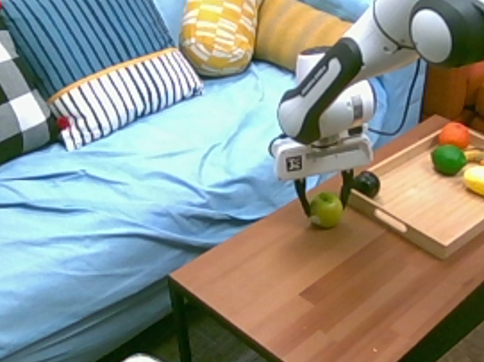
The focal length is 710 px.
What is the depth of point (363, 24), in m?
1.067
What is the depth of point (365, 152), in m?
1.415
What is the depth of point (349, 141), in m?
1.383
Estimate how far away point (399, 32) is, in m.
1.028
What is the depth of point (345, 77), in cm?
109.3
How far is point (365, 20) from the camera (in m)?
1.066
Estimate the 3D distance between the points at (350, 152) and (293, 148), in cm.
11.8
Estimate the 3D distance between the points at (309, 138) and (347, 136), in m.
0.177
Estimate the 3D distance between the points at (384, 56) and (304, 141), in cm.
23.0
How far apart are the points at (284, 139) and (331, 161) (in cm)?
10.4
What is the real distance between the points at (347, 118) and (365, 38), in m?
0.199
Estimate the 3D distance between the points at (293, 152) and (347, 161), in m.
0.114
